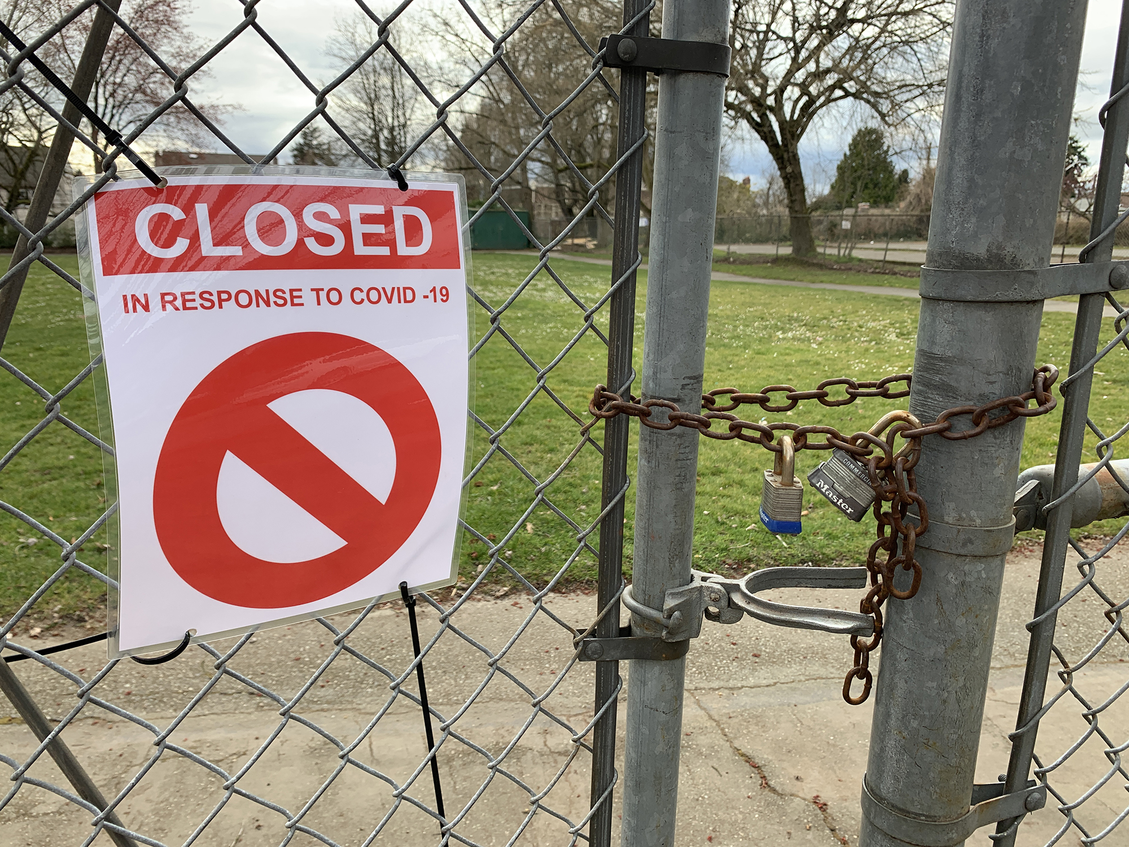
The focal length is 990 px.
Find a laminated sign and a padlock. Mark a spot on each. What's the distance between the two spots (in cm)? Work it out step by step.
Laminated sign: pixel (276, 395), depth ≈ 61.4 cm
Padlock: pixel (853, 473), depth ≈ 64.8 cm
Gap in the image plane ≈ 37.1 cm
Depth gap = 64.8 - 61.4 = 3.4 cm
Total distance = sqrt(gap in the image plane^2 + depth gap^2) = sqrt(37.1^2 + 3.4^2) = 37.3 cm
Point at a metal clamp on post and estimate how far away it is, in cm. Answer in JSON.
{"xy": [747, 602], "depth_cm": 67.8}
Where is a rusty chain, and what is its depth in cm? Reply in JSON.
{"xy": [857, 446], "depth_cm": 64.4}
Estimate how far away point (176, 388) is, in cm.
58.7
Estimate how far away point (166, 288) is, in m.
0.575
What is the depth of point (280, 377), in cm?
61.3
